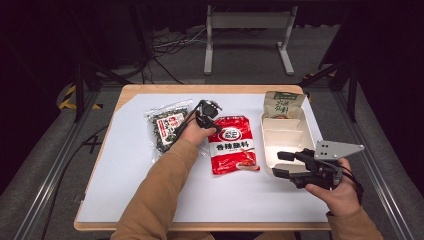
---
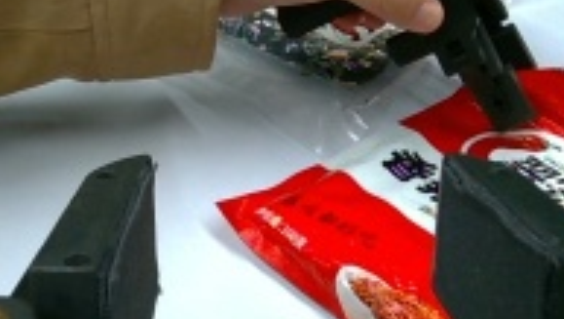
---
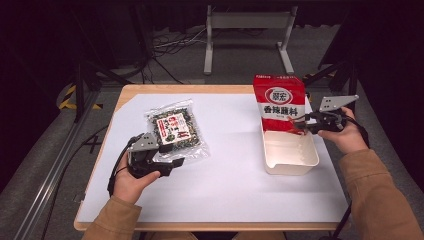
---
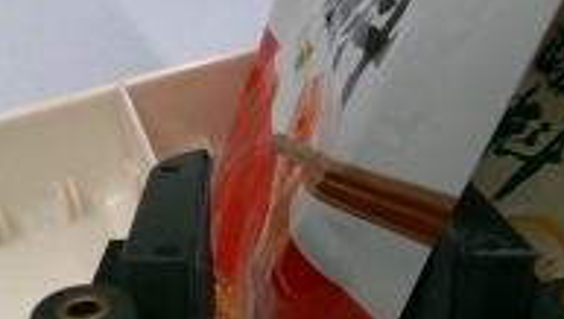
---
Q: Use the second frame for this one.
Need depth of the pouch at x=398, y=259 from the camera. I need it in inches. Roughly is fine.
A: 11 inches or so.
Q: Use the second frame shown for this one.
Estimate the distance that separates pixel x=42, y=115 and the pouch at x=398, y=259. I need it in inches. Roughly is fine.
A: Roughly 10 inches in a straight line.
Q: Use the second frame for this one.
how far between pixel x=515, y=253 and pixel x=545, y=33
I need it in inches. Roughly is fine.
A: They're about 16 inches apart.
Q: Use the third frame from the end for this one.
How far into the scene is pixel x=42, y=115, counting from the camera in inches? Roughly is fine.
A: 16 inches.
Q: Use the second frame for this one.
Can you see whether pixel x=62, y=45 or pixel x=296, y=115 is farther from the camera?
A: pixel x=296, y=115
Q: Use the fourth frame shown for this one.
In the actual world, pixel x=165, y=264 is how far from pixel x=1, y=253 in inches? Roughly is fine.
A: Roughly 6 inches in a straight line.
